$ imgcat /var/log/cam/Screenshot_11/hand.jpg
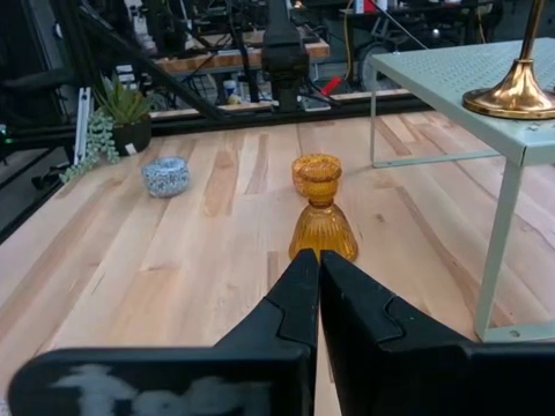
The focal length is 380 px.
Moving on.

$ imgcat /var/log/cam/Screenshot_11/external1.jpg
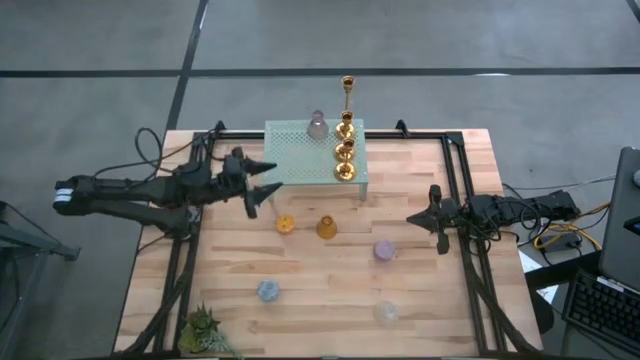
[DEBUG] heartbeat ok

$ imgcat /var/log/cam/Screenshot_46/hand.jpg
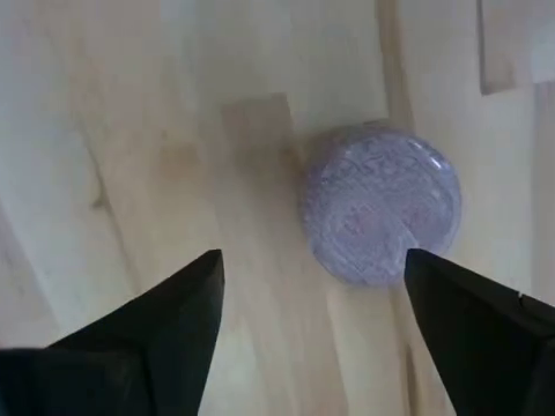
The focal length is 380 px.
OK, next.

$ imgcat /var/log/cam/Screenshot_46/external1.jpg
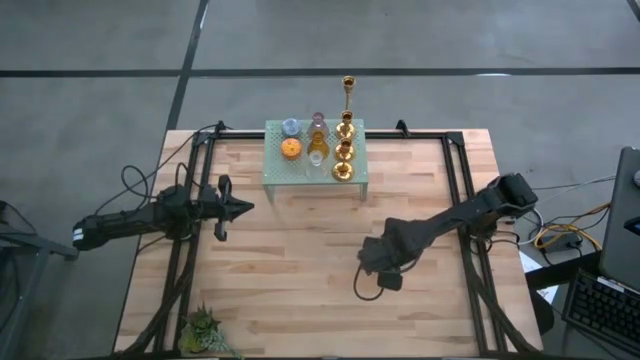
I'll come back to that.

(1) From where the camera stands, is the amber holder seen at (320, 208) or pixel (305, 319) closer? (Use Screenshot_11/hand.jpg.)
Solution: pixel (305, 319)
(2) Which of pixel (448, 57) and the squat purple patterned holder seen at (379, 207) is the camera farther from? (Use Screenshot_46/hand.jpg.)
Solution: Farther: pixel (448, 57)
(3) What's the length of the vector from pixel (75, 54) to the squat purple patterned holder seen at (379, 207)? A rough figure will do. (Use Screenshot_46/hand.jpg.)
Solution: roughly 0.14 metres
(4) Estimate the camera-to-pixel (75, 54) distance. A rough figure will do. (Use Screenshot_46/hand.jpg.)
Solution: Maybe 0.15 metres.
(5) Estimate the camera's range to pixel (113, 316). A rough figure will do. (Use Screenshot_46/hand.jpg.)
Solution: 0.07 metres.
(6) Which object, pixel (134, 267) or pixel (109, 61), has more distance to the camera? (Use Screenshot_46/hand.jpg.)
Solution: That would be pixel (134, 267).
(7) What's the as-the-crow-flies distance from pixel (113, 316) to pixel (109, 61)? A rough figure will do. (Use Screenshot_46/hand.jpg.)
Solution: Around 0.12 metres.
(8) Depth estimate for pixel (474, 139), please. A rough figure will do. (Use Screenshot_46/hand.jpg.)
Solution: Around 0.18 metres.
